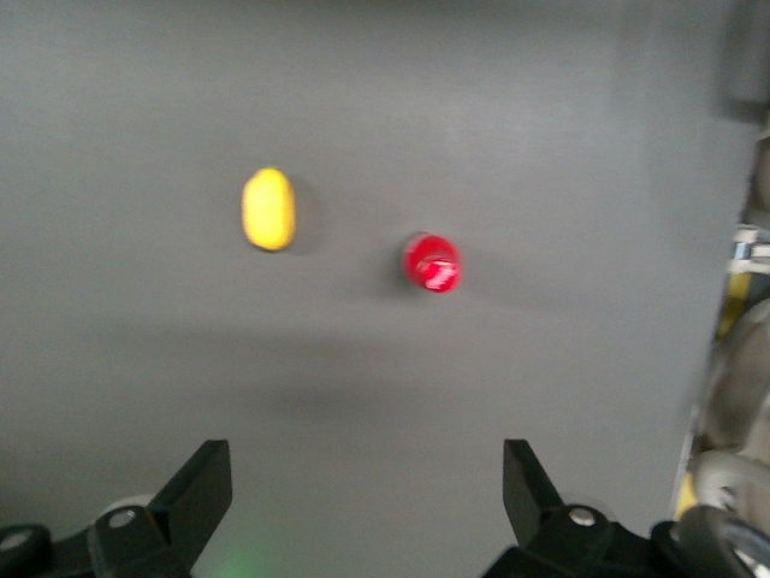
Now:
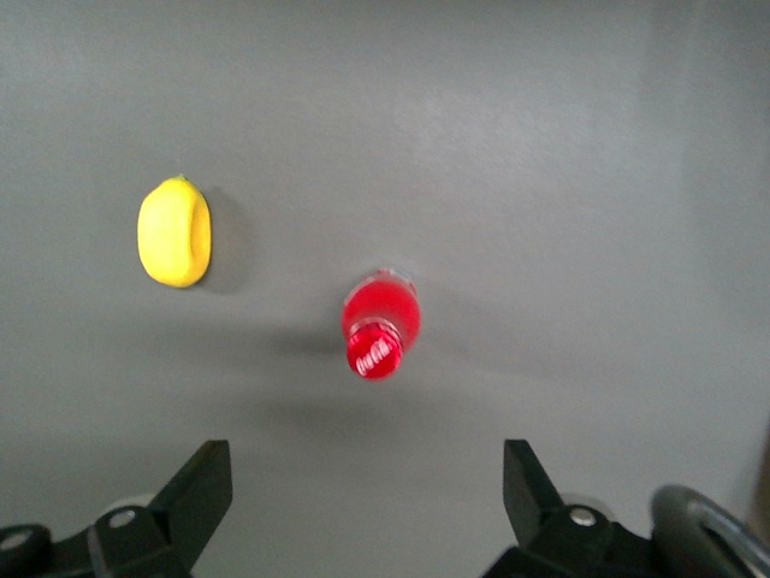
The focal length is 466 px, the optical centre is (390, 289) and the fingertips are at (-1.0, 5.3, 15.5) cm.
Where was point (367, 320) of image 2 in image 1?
[430, 258]
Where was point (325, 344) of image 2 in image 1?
[380, 291]
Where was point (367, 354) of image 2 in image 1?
[434, 277]
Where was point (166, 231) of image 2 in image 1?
[267, 207]
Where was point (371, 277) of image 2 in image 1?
[417, 236]
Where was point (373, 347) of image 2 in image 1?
[438, 273]
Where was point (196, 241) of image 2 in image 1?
[286, 214]
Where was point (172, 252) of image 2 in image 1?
[270, 222]
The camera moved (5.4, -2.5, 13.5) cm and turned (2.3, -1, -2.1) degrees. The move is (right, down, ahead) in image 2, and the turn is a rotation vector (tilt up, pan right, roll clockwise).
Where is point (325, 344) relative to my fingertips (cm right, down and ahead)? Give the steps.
Same point in image 1: (380, 291)
Lens distortion: small
Corrected for the turn = (380, 291) rotated by (-2.3, 1, 2.1) degrees = (388, 309)
Parallax in x = 388 - 325 = 63 px
Pixels from centre = 388 - 390 = -2 px
Depth = (focal length · move right - pixels from centre · move ahead) / parallax = (466 · 5.4 - (-2) · 13.5) / 63 = (2516.4 - (-27)) / 63 = 2543.4 / 63 = 40.4 cm
Right of the camera = (x - centre x) · depth / focal length = (325 - 390) · 40.4 / 466 = -5.6 cm
Down from the camera = (y - centre y) · depth / focal length = (344 - 289) · 40.4 / 466 = 4.8 cm
Offset = (right, down, depth) - fingertips = (-5.6, 4.8, 40.4) - (-1.0, 5.3, 15.5) = (-4.6, -0.5, 24.9) cm
Would the fingertips close on that exact spot? no
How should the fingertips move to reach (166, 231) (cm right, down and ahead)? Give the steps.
Same point in image 1: (267, 207)
Lens distortion: small
Corrected for the turn = (267, 207) rotated by (-2.3, 1, 2.1) degrees = (279, 222)
Parallax in x = 279 - 166 = 113 px
Pixels from centre = 279 - 390 = -111 px
Depth = (focal length · move right - pixels from centre · move ahead) / parallax = (466 · 5.4 - (-111) · 13.5) / 113 = (2516.4 - (-1498.5)) / 113 = 4014.9 / 113 = 35.5 cm
Right of the camera ≈ -17.3 cm
Down from the camera ≈ -4.5 cm
Offset = (right, down, depth) - fingertips = (-17.3, -4.5, 35.5) - (-1.0, 5.3, 15.5) = (-16.3, -9.8, 20.0) cm
Would the fingertips close on that exact spot? no
